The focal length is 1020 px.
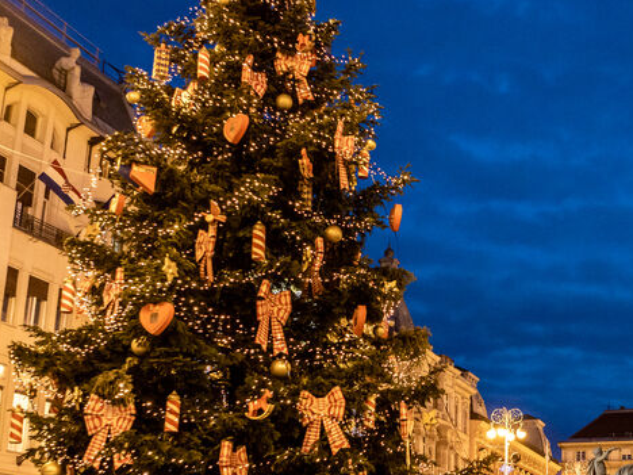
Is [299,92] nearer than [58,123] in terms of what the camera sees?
Yes

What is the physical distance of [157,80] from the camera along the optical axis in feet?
57.5

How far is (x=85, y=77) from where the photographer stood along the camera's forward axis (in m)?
38.7

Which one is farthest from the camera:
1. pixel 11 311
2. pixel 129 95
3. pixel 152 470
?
pixel 11 311

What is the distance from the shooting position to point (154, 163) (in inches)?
632

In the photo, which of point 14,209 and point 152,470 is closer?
point 152,470

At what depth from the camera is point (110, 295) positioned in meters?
15.2

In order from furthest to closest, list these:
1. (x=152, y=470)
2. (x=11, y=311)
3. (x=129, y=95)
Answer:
(x=11, y=311)
(x=129, y=95)
(x=152, y=470)

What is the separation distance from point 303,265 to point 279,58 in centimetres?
355

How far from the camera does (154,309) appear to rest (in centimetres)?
1424

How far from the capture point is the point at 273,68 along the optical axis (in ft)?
55.3

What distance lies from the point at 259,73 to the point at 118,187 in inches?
108

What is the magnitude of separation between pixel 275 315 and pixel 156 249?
6.34 feet

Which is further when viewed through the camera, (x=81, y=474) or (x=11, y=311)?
(x=11, y=311)

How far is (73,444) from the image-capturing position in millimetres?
14568

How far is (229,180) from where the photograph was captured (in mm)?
15705

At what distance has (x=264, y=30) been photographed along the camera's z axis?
55.5ft

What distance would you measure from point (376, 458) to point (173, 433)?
306 cm

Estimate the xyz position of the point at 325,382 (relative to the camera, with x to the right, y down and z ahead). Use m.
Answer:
(0.13, 2.01, 14.32)

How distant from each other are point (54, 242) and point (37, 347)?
18798 mm

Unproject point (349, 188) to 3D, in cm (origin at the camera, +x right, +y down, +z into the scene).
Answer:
(55, -77, 1651)

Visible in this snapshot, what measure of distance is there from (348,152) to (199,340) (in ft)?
12.3

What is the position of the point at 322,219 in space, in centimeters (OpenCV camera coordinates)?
(12, -27, 1608)
